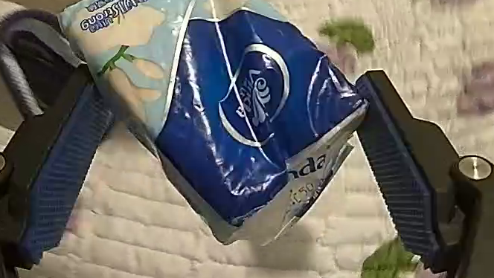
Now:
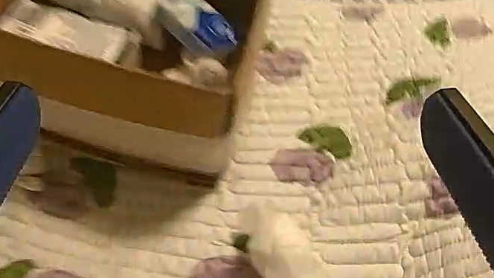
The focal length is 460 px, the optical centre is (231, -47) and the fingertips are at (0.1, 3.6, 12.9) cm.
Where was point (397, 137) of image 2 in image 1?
[425, 29]
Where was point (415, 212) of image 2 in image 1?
[445, 111]
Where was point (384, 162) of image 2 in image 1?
[410, 56]
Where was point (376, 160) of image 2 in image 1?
[401, 53]
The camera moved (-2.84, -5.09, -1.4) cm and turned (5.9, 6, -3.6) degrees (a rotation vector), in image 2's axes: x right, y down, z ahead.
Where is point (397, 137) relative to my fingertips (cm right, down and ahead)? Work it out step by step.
Same point in image 1: (425, 29)
Lens distortion: too large to triangulate
Depth: about 31.2 cm
Right of the camera: about 12.6 cm
Down from the camera: about 13.9 cm
Offset = (right, down, depth) - fingertips = (12.6, 13.9, 31.2) - (0.1, 3.6, 12.9) = (12.5, 10.3, 18.3) cm
Between the fingers? no
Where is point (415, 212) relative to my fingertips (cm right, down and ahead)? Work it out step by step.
Same point in image 1: (445, 111)
Lens distortion: too large to triangulate
Depth: about 25.9 cm
Right of the camera: about 12.5 cm
Down from the camera: about 17.7 cm
Offset = (right, down, depth) - fingertips = (12.5, 17.7, 25.9) - (0.1, 3.6, 12.9) = (12.4, 14.1, 13.0) cm
Between the fingers? no
